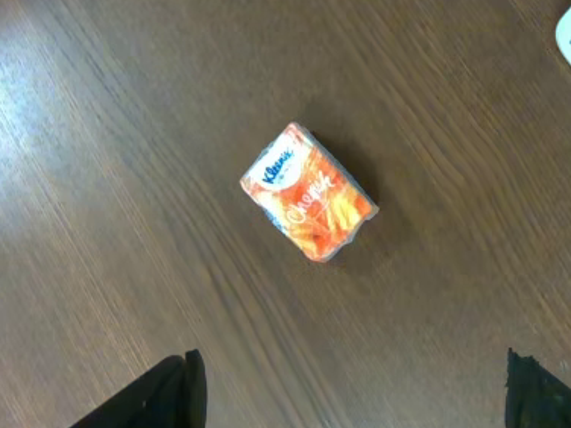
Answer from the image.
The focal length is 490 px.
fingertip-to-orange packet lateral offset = Left by 2cm
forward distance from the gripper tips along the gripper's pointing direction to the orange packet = 20cm
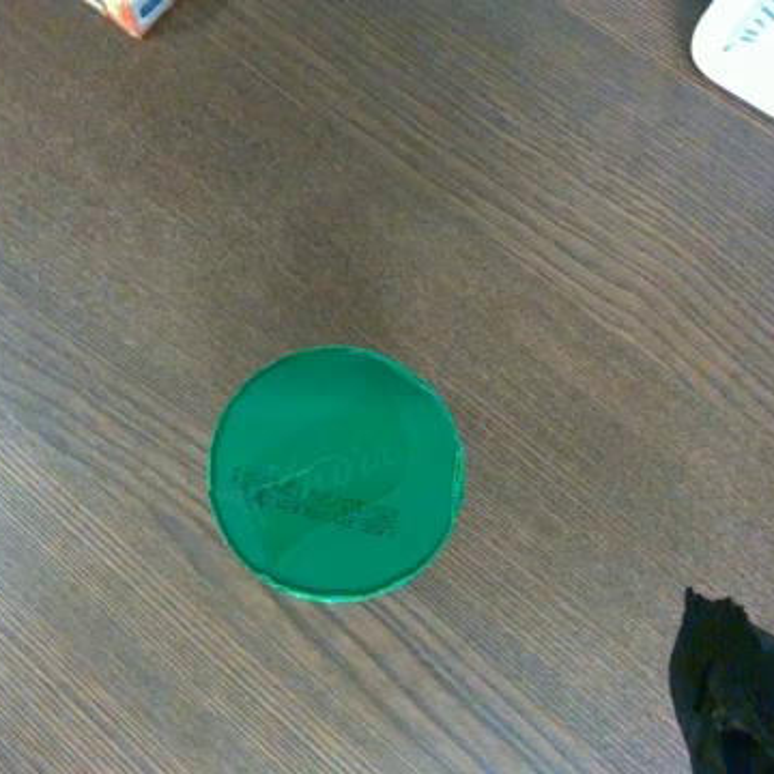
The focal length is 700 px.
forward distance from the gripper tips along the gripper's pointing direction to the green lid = 8cm
